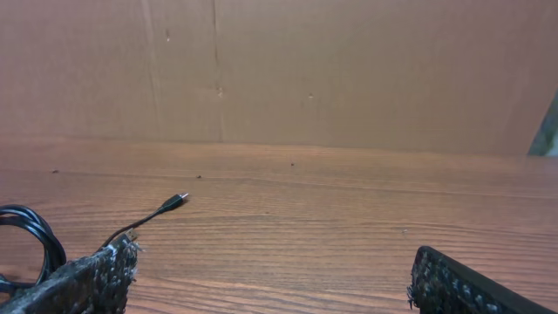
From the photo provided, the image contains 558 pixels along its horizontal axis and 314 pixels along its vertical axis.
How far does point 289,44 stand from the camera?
0.554 metres

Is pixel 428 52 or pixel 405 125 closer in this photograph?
pixel 428 52

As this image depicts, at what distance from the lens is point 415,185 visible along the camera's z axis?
0.483 m

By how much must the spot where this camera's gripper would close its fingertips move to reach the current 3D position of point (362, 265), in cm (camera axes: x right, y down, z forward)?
(9.8, 9.2, 22.9)

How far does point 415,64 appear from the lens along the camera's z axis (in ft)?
1.804

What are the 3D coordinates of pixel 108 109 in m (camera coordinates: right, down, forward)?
(-0.385, -0.105, 0.644)

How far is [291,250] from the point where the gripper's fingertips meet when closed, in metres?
0.264

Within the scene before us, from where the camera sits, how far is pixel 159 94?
24.36 inches

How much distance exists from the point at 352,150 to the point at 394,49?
21.6cm

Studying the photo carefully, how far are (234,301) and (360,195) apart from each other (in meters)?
0.259

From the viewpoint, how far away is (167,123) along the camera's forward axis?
0.646m

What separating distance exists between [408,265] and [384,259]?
0.026m

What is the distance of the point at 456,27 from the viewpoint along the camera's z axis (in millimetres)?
516

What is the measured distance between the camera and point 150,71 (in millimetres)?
600

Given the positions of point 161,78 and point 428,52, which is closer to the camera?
point 428,52

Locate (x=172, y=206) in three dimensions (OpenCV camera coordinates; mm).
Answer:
(-157, 76, 424)

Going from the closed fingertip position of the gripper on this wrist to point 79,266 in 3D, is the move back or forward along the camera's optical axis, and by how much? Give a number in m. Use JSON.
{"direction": "back", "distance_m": 0.022}

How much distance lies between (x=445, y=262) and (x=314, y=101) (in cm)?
53.8

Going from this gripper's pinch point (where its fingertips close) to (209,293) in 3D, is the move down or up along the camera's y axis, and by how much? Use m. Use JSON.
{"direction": "down", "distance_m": 0.108}

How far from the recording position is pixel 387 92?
1.890 feet

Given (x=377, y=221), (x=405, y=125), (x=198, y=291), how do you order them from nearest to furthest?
(x=198, y=291)
(x=377, y=221)
(x=405, y=125)

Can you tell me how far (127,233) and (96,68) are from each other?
0.419m

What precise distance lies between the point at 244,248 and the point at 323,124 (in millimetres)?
353

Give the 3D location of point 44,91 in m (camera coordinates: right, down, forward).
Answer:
(-0.527, -0.146, 0.637)

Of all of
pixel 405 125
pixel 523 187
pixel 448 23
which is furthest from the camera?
pixel 405 125

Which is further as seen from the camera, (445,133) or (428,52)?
(445,133)

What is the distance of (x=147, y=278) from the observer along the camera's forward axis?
30.8cm
